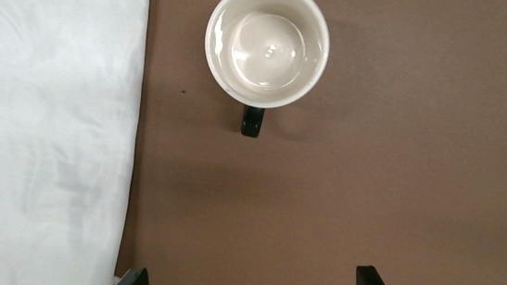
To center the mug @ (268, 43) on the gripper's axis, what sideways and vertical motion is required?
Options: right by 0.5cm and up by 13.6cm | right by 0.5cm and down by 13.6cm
right by 0.5cm and up by 13.6cm
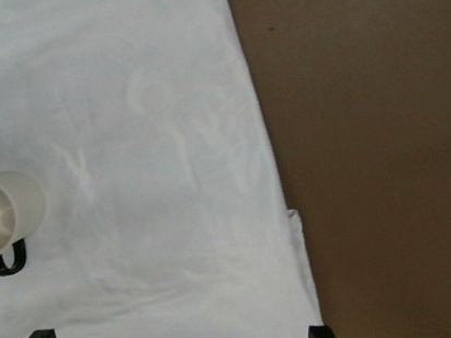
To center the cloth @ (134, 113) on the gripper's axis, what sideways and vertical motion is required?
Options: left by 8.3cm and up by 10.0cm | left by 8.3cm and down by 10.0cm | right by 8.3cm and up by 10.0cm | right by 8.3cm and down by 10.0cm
left by 8.3cm and up by 10.0cm
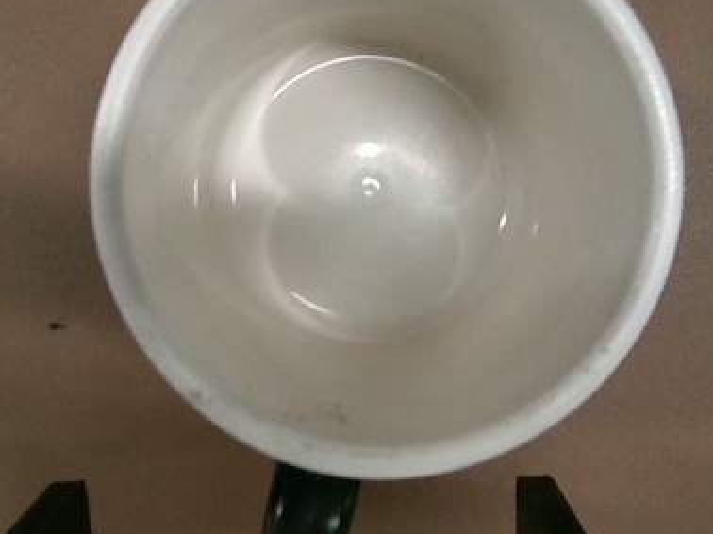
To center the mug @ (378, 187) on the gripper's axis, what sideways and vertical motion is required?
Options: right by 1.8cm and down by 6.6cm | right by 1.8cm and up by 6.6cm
right by 1.8cm and up by 6.6cm
